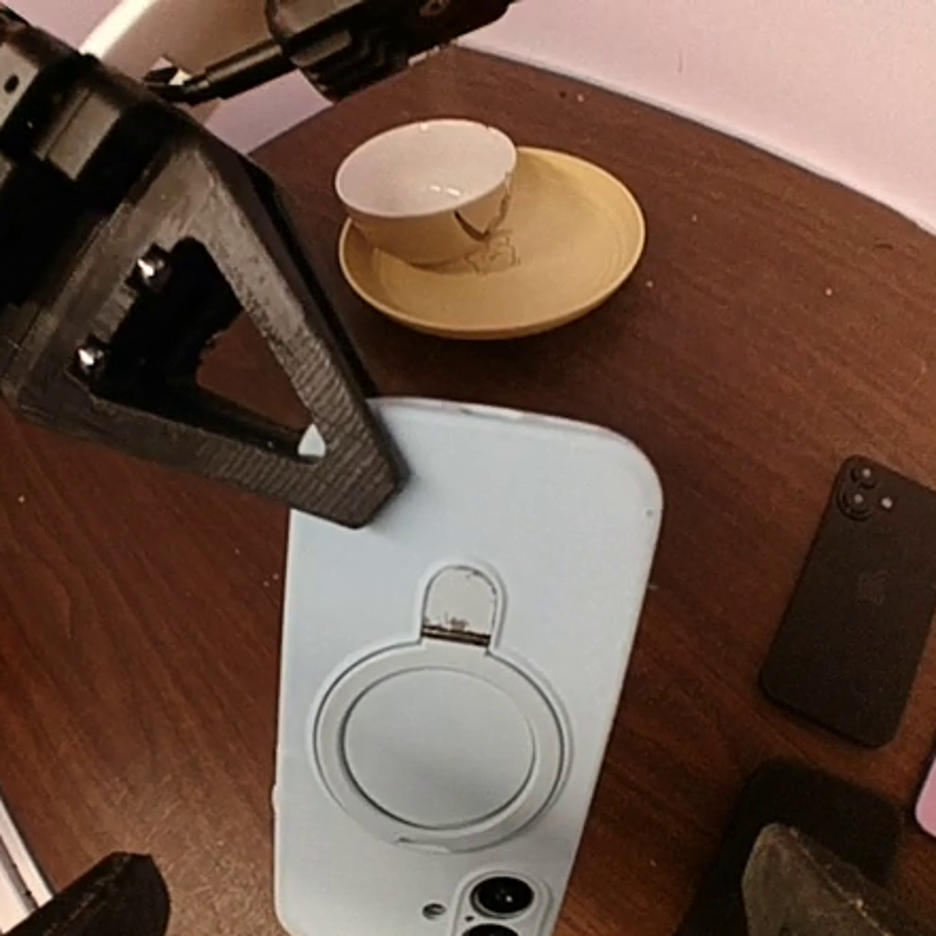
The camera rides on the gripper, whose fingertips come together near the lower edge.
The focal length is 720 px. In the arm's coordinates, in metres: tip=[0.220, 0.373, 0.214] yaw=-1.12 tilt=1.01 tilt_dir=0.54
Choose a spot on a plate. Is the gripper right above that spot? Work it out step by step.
Plate: pixel (567, 245)
Going straight down, the gripper lands at: (502, 904)
Gap right in the image ≈ 0.056 m
Gap up in the image ≈ 0.384 m
Image right, in the arm's axes = (cos(yaw), sin(yaw)) = (cos(-1.12), sin(-1.12)) = (0.436, -0.900)
Image up, in the arm's axes = (-sin(yaw), cos(yaw)) = (0.900, 0.436)
Move = gap right * image right + gap up * image up = 0.056 * (0.436, -0.900) + 0.384 * (0.900, 0.436) = (0.370, 0.117) m
Goal = tip + move = (0.220, 0.373) + (0.370, 0.117) = (0.590, 0.490) m
Distance to move = sqrt(0.370^2 + 0.117^2) = 0.388 m
Lined up (within 0.02 m)? 0.388 >= 0.02, so no
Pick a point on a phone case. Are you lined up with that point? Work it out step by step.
Phone case: pixel (841, 667)
Going straight down, the gripper lands at: (502, 904)
Gap right in the image ≈ 0.150 m
Gap up in the image ≈ 0.089 m
Image right, in the arm's axes = (cos(yaw), sin(yaw)) = (cos(-1.12), sin(-1.12)) = (0.436, -0.900)
Image up, in the arm's axes = (-sin(yaw), cos(yaw)) = (0.900, 0.436)
Move = gap right * image right + gap up * image up = 0.150 * (0.436, -0.900) + 0.089 * (0.900, 0.436) = (0.146, -0.096) m
Goal = tip + move = (0.220, 0.373) + (0.146, -0.096) = (0.366, 0.277) m
Distance to move = sqrt(0.146^2 + (-0.096)^2) = 0.175 m
Lined up (within 0.02 m)? 0.175 >= 0.02, so no
